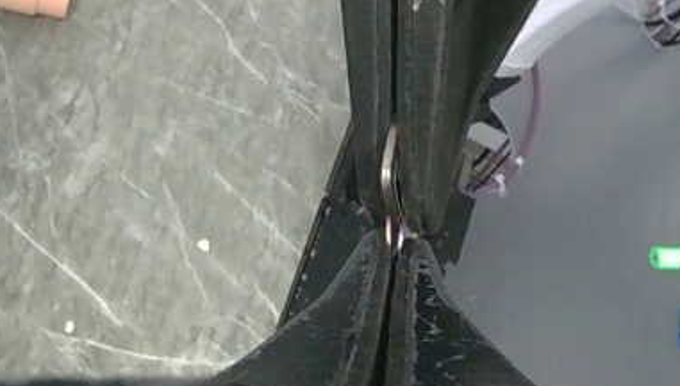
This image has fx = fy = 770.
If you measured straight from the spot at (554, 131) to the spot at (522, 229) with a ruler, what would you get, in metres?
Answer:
0.117 m
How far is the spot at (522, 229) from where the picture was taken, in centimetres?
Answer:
69.3 cm, roughly.
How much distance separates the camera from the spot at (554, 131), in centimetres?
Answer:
It's roughly 74.5 cm from the lens.
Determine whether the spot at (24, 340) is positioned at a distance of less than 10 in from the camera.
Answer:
No
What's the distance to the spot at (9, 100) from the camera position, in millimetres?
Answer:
Roughly 583 mm.
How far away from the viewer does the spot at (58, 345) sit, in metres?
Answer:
0.542 m or so.
